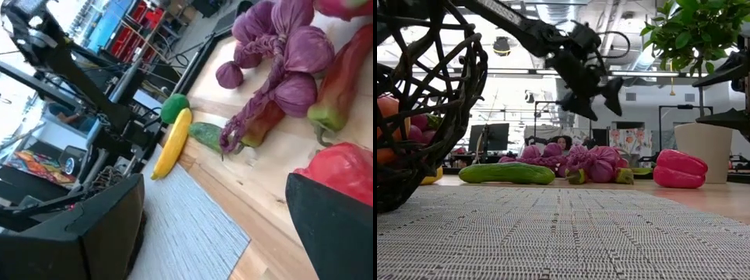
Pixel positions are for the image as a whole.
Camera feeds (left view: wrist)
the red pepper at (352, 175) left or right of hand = right
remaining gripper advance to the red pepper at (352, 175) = 2.6 cm
